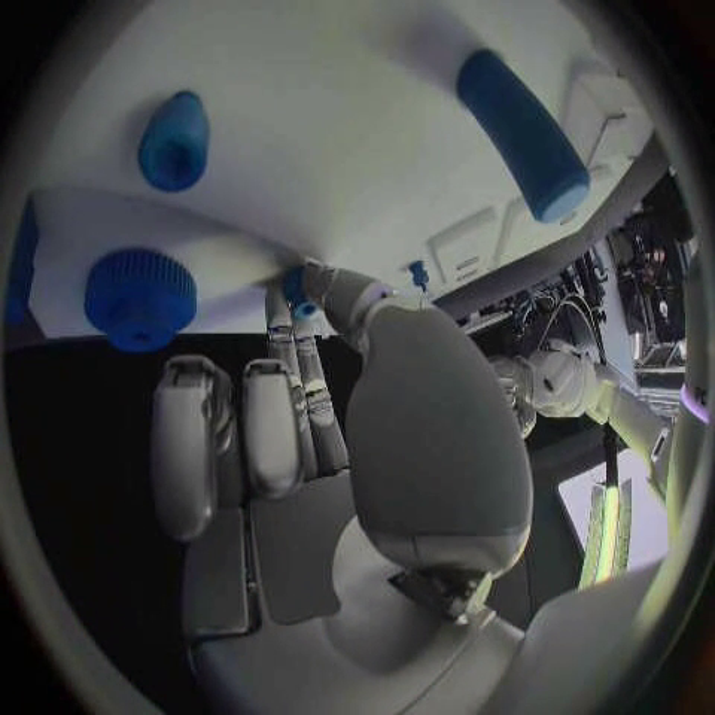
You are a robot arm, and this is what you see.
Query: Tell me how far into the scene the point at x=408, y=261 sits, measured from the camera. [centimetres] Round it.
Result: about 15 cm
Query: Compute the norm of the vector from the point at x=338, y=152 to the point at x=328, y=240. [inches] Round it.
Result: about 2 in
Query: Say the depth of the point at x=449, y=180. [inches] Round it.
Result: about 3 in
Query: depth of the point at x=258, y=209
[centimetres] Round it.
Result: about 6 cm
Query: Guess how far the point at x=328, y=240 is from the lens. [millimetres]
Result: about 96 mm
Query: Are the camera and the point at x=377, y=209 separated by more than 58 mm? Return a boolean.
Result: true
